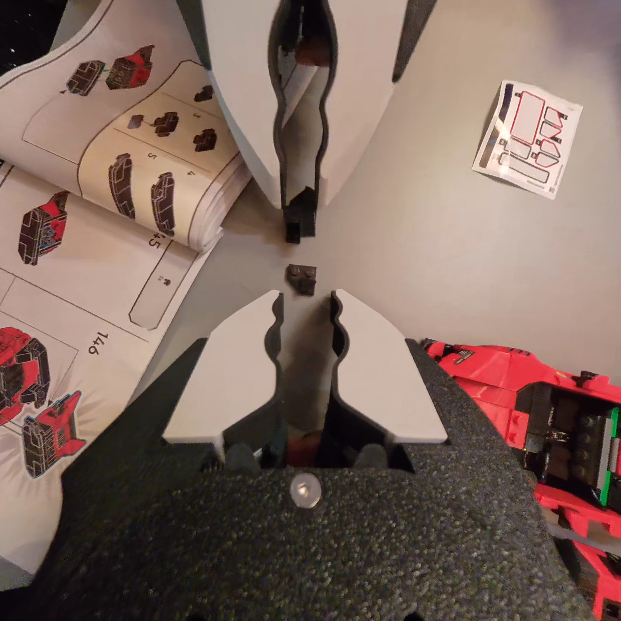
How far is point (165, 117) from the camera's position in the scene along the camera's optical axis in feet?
0.457

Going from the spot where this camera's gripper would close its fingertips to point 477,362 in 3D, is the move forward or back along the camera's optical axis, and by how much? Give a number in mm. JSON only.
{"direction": "back", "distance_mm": 23}

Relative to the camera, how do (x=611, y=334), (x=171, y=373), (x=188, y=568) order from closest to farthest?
(x=188, y=568) < (x=171, y=373) < (x=611, y=334)

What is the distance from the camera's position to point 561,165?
159mm

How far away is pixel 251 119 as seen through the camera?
10.3 centimetres

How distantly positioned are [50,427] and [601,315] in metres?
0.309

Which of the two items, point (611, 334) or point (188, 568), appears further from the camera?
point (611, 334)

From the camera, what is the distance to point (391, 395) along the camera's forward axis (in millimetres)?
74

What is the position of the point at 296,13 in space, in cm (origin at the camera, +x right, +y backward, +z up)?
(-0.5, -10.1, 11.6)

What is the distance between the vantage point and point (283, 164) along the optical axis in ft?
0.374

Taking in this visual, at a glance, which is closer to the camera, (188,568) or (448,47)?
(188,568)

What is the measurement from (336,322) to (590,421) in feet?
0.456

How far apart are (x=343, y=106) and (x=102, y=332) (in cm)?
15.9

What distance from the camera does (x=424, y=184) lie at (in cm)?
15.6

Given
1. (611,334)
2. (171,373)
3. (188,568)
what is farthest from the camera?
(611,334)

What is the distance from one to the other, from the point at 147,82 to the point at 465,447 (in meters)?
0.224

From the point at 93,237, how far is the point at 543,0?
12.53 inches

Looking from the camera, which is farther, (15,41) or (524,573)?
(15,41)

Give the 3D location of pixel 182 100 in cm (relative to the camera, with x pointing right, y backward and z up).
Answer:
(-7.2, -14.7, 11.9)

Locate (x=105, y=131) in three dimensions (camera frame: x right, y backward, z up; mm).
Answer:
(-102, -130, 89)

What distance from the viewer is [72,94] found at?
135mm

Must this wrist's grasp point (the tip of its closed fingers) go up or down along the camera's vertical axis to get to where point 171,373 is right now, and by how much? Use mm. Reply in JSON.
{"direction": "down", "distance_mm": 28}

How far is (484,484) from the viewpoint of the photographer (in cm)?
5.5

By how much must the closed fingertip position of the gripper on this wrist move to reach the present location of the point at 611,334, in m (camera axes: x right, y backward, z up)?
(0.174, -0.005, -0.023)

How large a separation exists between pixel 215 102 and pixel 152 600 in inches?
7.83

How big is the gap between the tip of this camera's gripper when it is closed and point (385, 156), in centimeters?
9.8

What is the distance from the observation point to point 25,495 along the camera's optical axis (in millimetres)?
132
